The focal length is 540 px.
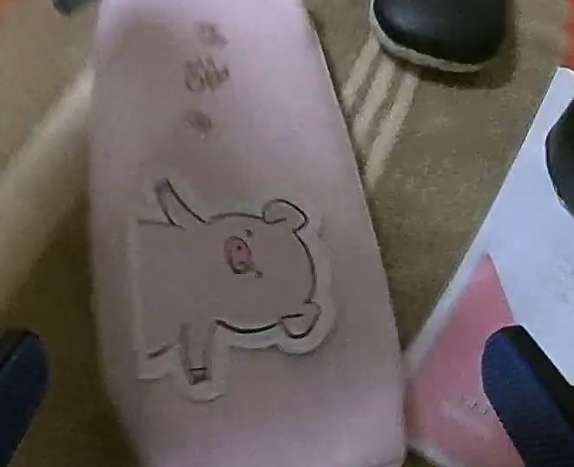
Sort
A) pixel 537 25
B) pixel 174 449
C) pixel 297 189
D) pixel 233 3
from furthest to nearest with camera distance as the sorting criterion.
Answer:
pixel 537 25 > pixel 233 3 > pixel 297 189 > pixel 174 449

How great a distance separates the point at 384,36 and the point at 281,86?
0.064 metres

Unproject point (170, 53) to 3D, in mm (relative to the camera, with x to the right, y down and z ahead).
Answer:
(-40, -61, 172)

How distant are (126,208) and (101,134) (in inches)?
1.19

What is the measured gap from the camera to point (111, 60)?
0.170 m

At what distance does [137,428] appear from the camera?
12.3cm

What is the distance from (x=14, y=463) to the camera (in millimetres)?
146

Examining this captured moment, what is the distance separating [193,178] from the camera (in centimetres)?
15.6

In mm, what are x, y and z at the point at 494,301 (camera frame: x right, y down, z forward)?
(73, 25, 177)

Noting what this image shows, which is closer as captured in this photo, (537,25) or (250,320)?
(250,320)

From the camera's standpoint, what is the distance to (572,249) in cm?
18.7

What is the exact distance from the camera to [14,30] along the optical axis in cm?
21.7

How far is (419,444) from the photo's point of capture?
0.156 metres

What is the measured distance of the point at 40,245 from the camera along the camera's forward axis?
0.177 meters

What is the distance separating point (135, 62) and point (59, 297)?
84 millimetres

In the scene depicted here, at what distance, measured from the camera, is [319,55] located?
19.8 centimetres

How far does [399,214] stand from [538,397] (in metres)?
0.109

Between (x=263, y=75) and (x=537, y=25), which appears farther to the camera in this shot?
(x=537, y=25)

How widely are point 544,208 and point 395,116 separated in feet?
0.235

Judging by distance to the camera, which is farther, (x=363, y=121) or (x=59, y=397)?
(x=363, y=121)

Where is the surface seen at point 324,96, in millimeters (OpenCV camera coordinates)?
(13, -48, 186)

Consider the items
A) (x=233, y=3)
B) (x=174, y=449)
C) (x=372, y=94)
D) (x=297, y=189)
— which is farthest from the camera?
(x=372, y=94)

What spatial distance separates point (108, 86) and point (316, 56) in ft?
0.258
